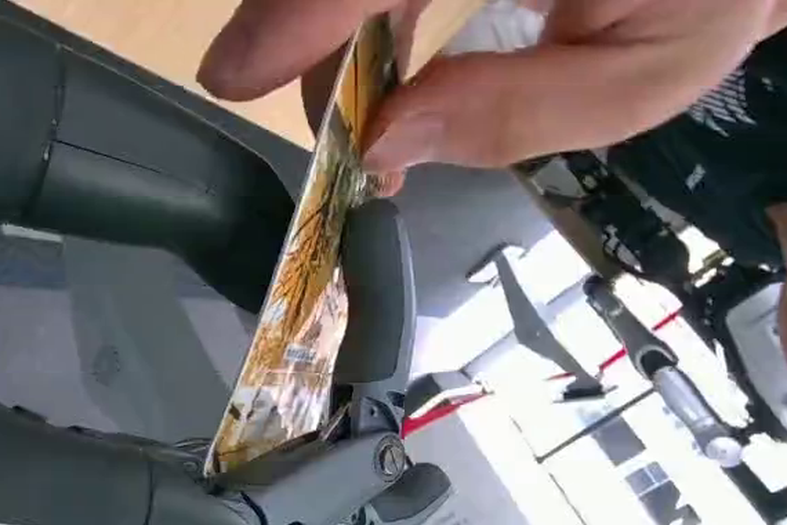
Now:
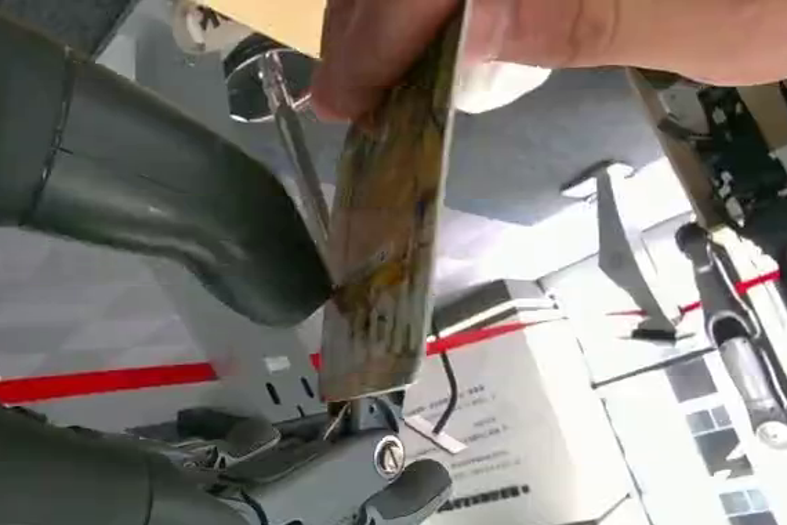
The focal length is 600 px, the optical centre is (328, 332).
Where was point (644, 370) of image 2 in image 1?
[577, 437]
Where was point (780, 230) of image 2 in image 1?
[671, 264]
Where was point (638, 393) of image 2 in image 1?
[578, 458]
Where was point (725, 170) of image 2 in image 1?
[609, 223]
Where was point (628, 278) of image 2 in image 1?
[547, 346]
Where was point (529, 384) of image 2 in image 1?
[478, 470]
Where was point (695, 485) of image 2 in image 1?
out of view
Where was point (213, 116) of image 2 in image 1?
hidden
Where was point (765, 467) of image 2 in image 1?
[714, 505]
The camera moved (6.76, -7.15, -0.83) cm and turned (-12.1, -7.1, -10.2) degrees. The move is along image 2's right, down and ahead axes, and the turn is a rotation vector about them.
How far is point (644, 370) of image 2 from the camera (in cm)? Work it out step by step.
Same point in image 1: (577, 437)
Lens distortion: small
Without the rotation = (577, 437) rotated by (12.1, 7.1, 10.2) degrees = (650, 363)
Parallax in y = 363 - 370 = -7 px, too small to triangulate
Estimated depth ≈ 548.3 cm
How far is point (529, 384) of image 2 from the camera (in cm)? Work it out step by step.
Same point in image 1: (478, 470)
Lens distortion: small
Without the rotation = (478, 470) rotated by (12.1, 7.1, 10.2) degrees = (538, 375)
Parallax in x = 538 - 529 = 9 px, too small to triangulate
Estimated depth ≈ 521.7 cm
